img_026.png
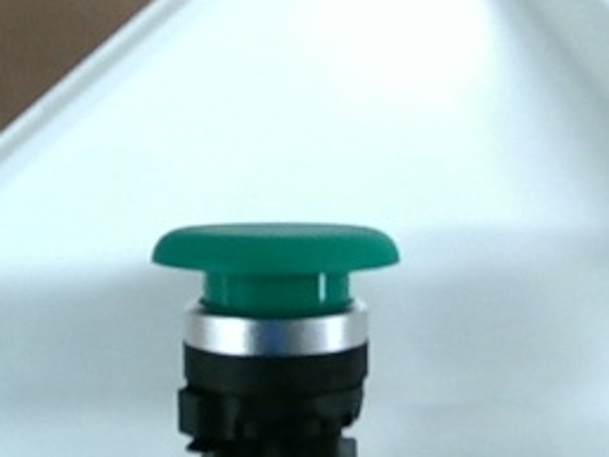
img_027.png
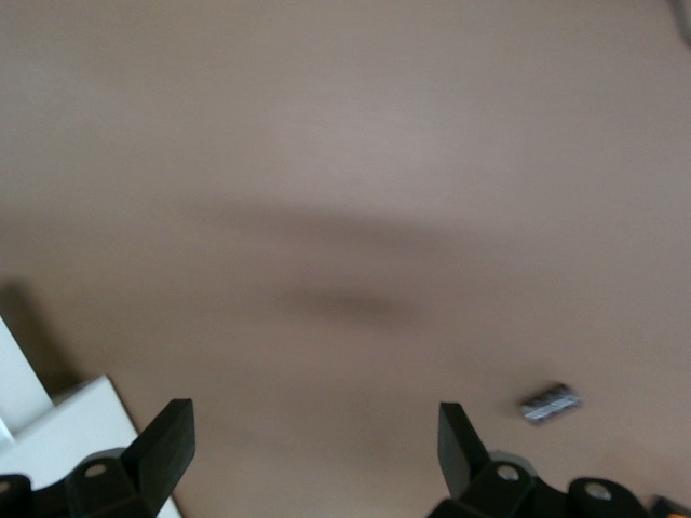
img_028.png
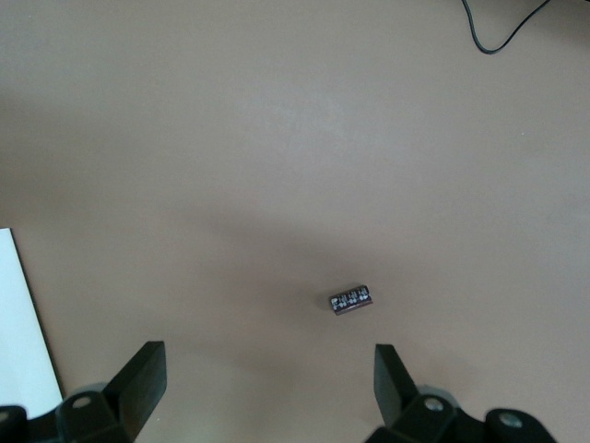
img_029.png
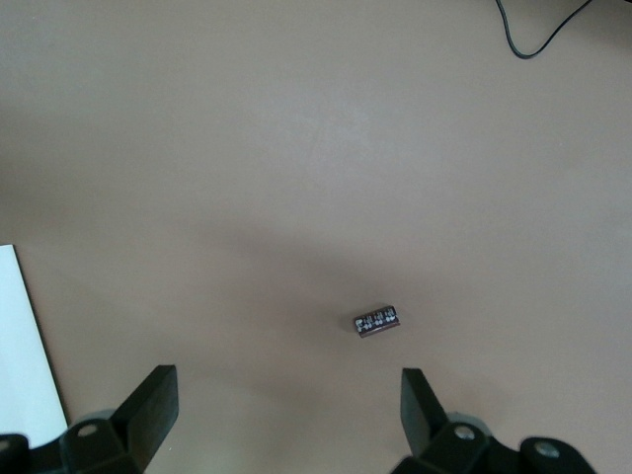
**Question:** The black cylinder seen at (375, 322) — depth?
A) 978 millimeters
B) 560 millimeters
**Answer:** B)

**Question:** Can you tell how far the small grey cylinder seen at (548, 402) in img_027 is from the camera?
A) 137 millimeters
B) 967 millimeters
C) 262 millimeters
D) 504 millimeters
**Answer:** D)

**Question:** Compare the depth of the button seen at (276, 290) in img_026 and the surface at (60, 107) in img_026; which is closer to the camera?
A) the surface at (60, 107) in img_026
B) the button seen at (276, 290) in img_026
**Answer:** B)

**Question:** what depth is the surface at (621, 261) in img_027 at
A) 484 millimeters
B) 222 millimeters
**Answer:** A)

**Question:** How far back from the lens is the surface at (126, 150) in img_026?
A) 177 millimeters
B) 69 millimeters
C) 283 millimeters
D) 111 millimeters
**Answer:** C)

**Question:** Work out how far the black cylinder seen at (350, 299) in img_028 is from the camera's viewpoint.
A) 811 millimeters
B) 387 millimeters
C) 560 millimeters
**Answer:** C)

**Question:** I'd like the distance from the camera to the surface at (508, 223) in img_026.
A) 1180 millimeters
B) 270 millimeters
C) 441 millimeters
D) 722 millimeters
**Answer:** B)

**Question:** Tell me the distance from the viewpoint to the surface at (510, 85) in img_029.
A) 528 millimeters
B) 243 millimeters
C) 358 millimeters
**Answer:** A)

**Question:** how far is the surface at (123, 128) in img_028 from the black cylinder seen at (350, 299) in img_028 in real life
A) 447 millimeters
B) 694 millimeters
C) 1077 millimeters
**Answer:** A)

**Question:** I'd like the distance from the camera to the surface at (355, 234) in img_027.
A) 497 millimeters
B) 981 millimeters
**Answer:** A)

